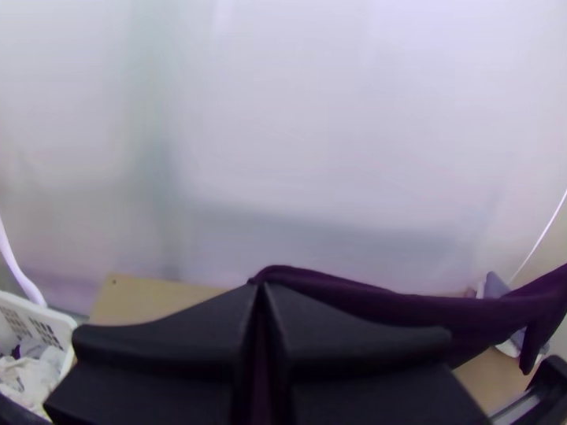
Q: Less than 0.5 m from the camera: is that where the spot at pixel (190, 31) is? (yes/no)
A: yes
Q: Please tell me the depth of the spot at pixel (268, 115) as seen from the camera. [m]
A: Estimated at 0.428 m.
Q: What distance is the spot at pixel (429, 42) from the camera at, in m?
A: Looks like 0.362 m.
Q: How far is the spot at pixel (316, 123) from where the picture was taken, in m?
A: I'd estimate 0.449 m.
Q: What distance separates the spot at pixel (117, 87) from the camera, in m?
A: The depth is 0.347 m.
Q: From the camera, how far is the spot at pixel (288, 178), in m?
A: It's roughly 0.507 m from the lens.
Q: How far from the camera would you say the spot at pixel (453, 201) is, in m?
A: Maybe 0.586 m.
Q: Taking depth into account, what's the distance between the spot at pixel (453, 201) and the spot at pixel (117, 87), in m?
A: Just about 0.751 m.
